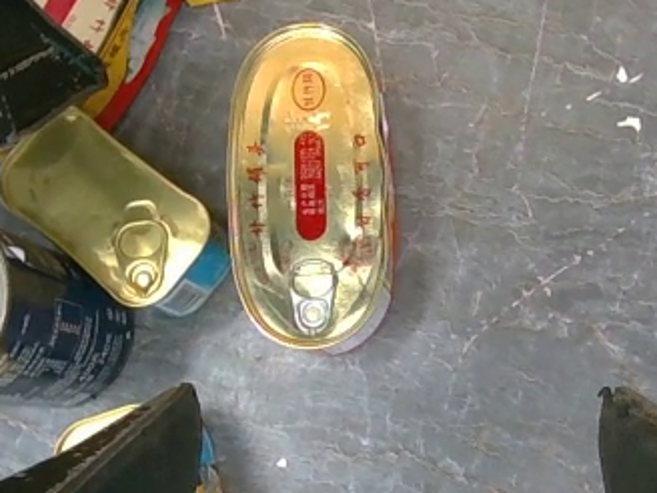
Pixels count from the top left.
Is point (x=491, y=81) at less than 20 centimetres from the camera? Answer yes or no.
No

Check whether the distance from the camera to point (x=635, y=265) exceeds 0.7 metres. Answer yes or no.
No

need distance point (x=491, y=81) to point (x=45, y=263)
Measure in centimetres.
Roughly 22 centimetres

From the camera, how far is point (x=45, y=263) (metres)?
Roughly 0.33 metres

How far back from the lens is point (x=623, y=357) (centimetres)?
Roughly 35 centimetres

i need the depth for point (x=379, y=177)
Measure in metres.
Roughly 0.35 metres

